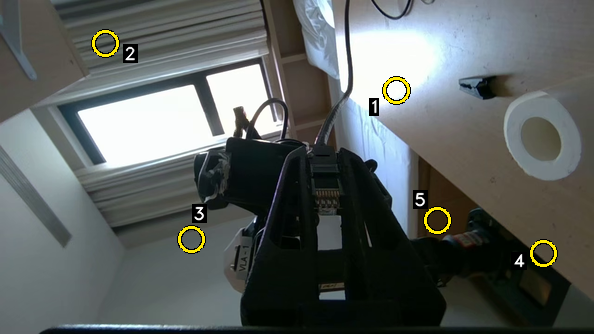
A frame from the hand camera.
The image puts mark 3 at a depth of ten feet.
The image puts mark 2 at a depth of eight feet.
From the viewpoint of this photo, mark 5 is five feet away.
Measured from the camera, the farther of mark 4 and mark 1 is mark 1.
